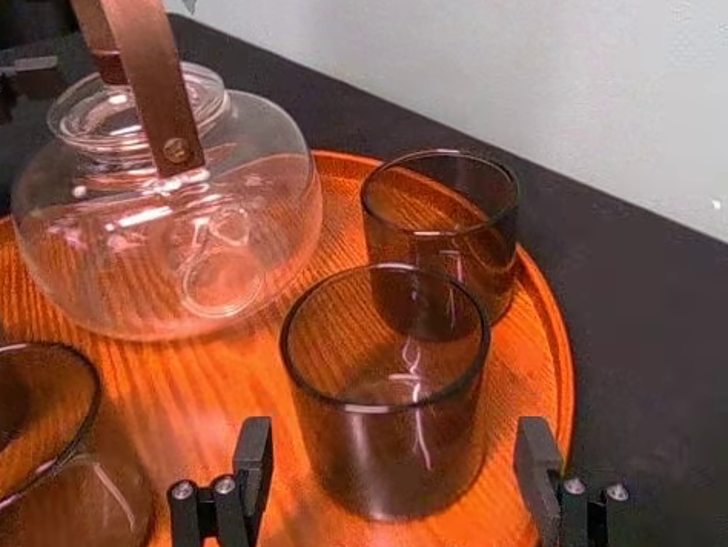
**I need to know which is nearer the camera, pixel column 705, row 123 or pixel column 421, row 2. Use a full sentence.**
Between pixel column 705, row 123 and pixel column 421, row 2, the one more in the foreground is pixel column 705, row 123.

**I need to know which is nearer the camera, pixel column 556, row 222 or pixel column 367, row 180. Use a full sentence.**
Between pixel column 556, row 222 and pixel column 367, row 180, the one more in the foreground is pixel column 367, row 180.

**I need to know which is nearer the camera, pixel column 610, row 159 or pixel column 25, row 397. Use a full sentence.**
Between pixel column 610, row 159 and pixel column 25, row 397, the one more in the foreground is pixel column 25, row 397.

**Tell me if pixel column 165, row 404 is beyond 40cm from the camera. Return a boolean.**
False

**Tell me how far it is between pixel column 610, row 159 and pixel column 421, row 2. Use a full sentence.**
A string stretched from pixel column 610, row 159 to pixel column 421, row 2 would measure 17.8cm.

